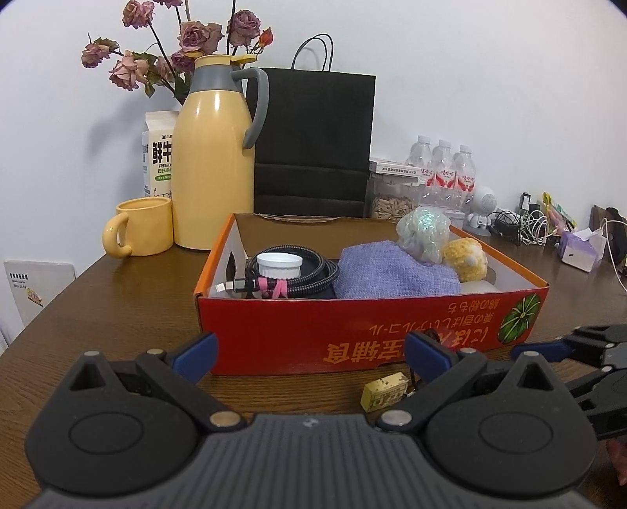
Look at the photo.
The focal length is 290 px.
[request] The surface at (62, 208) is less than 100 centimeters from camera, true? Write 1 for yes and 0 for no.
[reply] 1
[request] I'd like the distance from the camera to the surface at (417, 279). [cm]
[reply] 27.2 centimeters
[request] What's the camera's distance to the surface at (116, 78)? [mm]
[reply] 336 millimeters
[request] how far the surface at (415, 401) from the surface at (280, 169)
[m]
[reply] 0.538 meters
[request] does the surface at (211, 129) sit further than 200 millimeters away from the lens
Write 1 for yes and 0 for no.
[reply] 1
